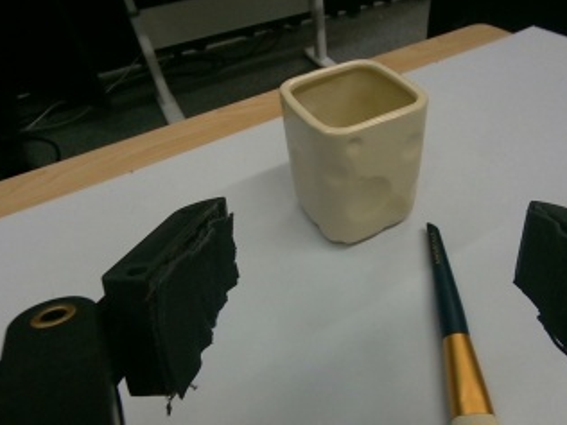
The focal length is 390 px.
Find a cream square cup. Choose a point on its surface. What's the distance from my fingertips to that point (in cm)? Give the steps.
Where the fingertips would meet: pixel (374, 232), depth ≈ 11.2 cm
Cream square cup: pixel (356, 146), depth ≈ 23.2 cm
Ahead = object depth − fingertip depth = 23.2 − 11.2 = 12.0 cm
Right of the fingertips ≈ 0.1 cm
Down from the fingertips ≈ -4.4 cm
Distance = √(ahead² + right² + down²) = √(12.0² + 0.1² + (-4.4)²) = 12.8 cm
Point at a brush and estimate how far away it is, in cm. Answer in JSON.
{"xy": [451, 327], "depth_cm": 23.4}
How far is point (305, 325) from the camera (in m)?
0.254
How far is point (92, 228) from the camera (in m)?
0.325
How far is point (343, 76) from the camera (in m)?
0.285
